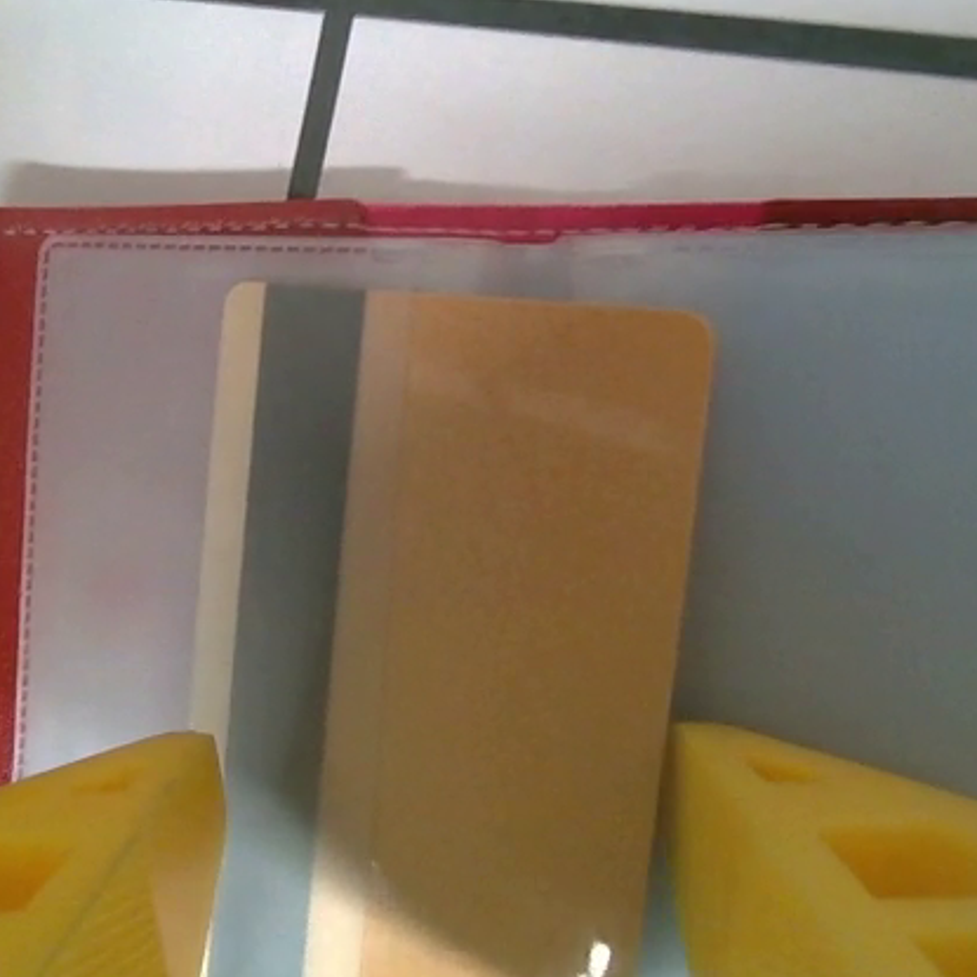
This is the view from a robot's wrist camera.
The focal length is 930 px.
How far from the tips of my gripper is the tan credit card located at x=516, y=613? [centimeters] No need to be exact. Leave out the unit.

2

